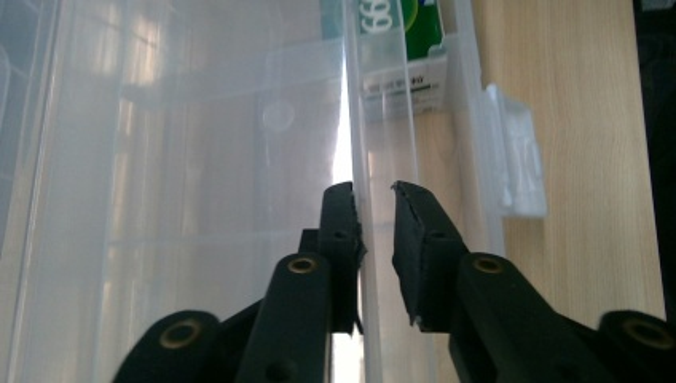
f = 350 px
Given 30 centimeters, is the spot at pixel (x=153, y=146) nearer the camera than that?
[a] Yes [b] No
a
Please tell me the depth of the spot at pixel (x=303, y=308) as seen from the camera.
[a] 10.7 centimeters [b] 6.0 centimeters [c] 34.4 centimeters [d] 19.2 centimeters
b
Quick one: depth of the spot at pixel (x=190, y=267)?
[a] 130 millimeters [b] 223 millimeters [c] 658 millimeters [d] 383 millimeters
b
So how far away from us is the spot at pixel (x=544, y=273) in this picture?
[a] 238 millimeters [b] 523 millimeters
a
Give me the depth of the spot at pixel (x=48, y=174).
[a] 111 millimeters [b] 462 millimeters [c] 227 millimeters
c
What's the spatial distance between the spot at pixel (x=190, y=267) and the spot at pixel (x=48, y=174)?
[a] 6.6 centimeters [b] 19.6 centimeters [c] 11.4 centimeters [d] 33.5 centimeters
c
